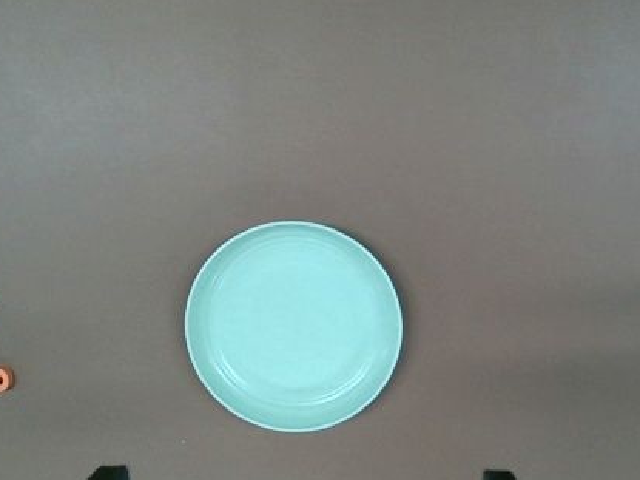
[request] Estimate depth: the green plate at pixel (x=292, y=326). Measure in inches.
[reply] It's about 22.2 inches away.
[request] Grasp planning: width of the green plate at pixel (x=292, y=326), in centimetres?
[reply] Around 20.1 centimetres, I'd say.
